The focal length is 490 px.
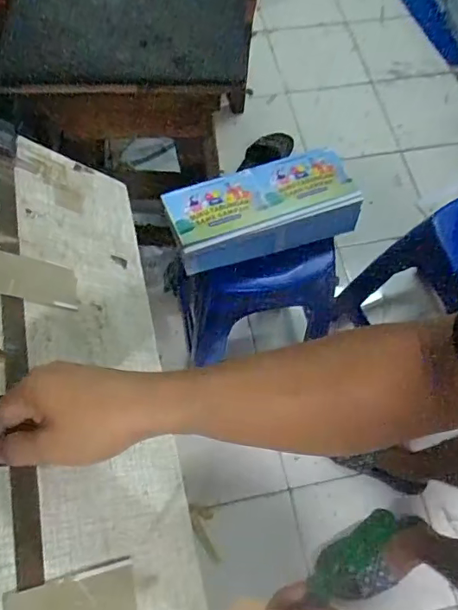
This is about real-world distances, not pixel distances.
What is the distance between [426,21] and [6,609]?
2.046 meters

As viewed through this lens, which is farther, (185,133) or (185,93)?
(185,133)

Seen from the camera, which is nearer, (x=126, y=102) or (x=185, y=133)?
(x=126, y=102)

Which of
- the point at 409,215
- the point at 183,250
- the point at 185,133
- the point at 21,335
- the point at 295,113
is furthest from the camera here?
the point at 295,113

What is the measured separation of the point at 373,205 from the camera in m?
1.438

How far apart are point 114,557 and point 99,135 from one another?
759 mm

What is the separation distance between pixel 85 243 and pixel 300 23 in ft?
5.091

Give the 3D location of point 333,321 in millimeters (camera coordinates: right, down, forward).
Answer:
(224, 36, 1056)

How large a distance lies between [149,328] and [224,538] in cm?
76.1

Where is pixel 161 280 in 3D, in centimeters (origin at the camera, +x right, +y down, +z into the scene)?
(-18.0, -6.5, 130.3)

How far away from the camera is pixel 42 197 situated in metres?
0.488

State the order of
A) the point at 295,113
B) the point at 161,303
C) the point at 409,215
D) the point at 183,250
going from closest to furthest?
the point at 183,250, the point at 161,303, the point at 409,215, the point at 295,113

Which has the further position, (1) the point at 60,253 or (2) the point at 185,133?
(2) the point at 185,133

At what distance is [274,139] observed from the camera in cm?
150.8

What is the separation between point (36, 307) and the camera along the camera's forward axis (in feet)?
1.398

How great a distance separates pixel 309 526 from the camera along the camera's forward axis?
1130 mm

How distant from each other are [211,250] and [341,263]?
2.298 ft

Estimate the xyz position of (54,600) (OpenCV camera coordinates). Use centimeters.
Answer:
(-11.9, 20.1, 33.4)

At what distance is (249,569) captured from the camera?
1089mm

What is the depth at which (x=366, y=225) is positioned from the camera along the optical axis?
142.5 centimetres

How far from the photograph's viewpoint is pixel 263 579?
108.1 cm

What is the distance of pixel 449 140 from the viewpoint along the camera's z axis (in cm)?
155.5

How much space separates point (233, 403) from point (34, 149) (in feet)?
1.152
